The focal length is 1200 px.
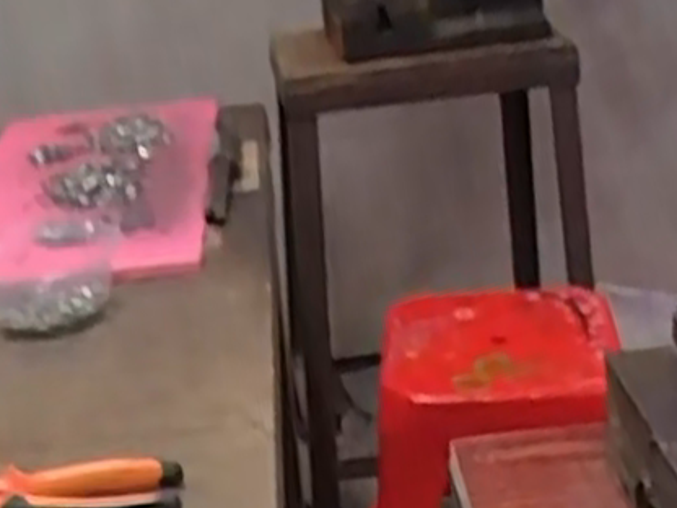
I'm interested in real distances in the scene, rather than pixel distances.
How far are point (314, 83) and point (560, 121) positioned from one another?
338 mm

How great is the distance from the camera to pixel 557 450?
0.802 m

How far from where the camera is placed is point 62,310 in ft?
3.204

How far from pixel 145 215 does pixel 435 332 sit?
0.424m

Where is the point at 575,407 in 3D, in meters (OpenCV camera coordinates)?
(0.266, 0.173, 1.371)

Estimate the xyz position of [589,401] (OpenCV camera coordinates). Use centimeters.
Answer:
(28.0, 16.4, 135.9)

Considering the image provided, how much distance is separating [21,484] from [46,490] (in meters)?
0.015

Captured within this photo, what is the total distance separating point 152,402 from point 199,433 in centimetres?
5.4

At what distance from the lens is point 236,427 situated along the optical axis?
0.806 meters

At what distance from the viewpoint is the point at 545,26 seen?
1.733 meters

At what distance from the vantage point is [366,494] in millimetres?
1885

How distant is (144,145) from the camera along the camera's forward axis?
1434 millimetres

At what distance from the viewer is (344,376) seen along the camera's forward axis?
7.164 ft

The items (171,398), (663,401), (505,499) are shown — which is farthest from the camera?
(171,398)

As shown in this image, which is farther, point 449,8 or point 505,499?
point 449,8

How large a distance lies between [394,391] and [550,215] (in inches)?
26.77

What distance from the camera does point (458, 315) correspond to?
1.511 m

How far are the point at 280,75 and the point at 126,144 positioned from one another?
0.299 metres

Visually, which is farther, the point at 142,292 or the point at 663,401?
the point at 142,292

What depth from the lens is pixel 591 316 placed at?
1484 mm

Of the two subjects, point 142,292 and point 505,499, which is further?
point 142,292

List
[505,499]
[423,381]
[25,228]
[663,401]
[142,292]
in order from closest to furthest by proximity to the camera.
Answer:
[663,401] < [505,499] < [142,292] < [25,228] < [423,381]

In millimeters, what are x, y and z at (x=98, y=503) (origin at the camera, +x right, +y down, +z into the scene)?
(-140, 146, 695)
